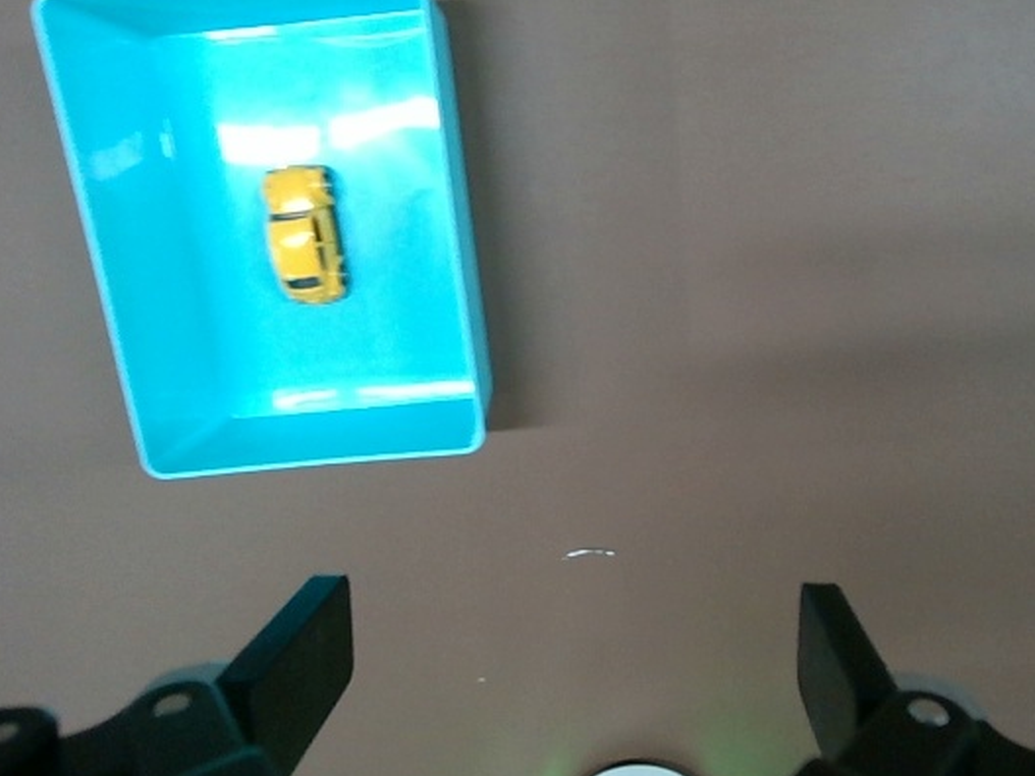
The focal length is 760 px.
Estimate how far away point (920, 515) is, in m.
0.65
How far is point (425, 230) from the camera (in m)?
0.59
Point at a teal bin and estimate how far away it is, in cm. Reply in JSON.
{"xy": [197, 85], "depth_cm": 56.6}
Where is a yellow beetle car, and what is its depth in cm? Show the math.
Location: (301, 230)
Endpoints: (292, 168), (313, 302)
Size in pixels = √((313 − 292)² + (302 − 168)²) = 136 px
Actual size ≈ 10.0 cm
Depth = focal length × actual size ÷ size in pixels = 760 × 10.0 ÷ 136 = 55.9 cm
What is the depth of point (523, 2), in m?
0.56
